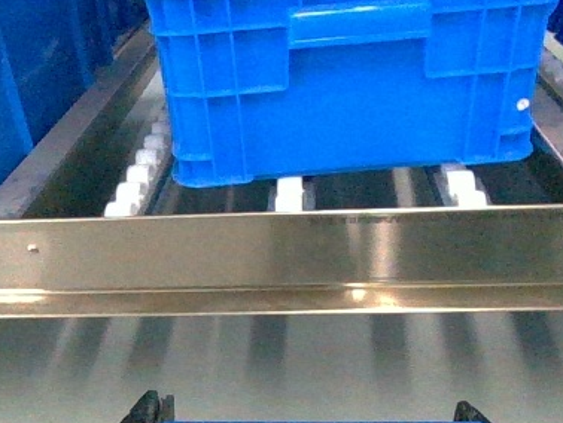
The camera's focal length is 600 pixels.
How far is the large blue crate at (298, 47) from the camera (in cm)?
45.9
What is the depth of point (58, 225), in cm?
46.6
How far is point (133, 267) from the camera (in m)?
0.486
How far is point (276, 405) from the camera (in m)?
0.774
